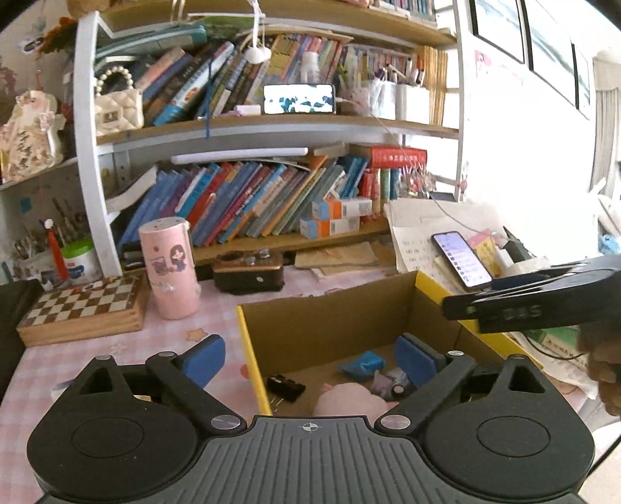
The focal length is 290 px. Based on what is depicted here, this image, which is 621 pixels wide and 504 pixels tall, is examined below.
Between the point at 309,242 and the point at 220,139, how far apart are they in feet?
1.13

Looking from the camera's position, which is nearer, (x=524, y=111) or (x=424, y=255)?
(x=424, y=255)

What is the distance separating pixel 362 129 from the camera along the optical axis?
0.72 meters

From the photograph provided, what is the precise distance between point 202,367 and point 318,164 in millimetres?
635

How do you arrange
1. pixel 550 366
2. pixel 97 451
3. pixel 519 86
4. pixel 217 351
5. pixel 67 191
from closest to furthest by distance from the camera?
pixel 97 451
pixel 217 351
pixel 550 366
pixel 67 191
pixel 519 86

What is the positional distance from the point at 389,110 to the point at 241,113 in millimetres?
345

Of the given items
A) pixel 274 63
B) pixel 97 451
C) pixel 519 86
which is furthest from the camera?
pixel 519 86

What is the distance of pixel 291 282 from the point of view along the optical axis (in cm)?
58.7

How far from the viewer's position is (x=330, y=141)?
774 mm

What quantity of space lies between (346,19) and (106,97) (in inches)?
23.40

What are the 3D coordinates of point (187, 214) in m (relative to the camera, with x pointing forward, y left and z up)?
(0.612, 0.285, 0.119)

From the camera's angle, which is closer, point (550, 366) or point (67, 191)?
point (550, 366)

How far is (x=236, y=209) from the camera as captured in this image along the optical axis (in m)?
0.66

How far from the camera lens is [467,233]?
592mm

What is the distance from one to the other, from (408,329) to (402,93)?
553 mm

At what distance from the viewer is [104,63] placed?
0.34 metres

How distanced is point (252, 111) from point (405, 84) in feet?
1.23

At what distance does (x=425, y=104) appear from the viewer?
63.3 cm

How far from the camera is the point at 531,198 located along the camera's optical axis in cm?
135.4

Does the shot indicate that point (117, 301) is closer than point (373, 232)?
Yes

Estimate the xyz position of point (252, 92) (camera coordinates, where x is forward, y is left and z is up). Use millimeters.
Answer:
(555, 133, 391)

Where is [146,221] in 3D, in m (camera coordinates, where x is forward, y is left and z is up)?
(0.580, 0.377, 0.104)

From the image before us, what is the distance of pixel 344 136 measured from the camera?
2.608 ft
